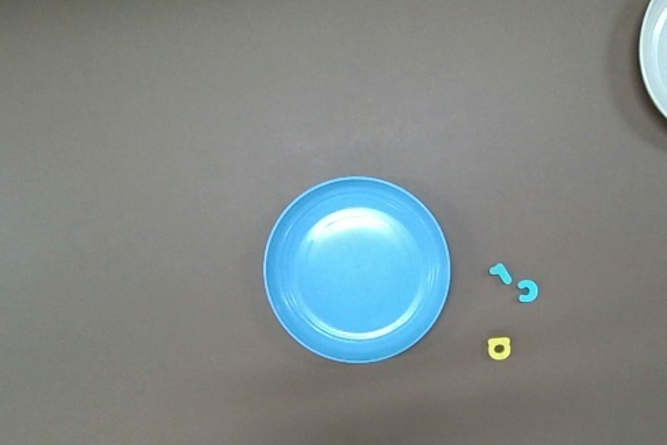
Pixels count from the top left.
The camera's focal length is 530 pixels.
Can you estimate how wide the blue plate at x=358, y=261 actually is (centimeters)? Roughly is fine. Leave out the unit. 20
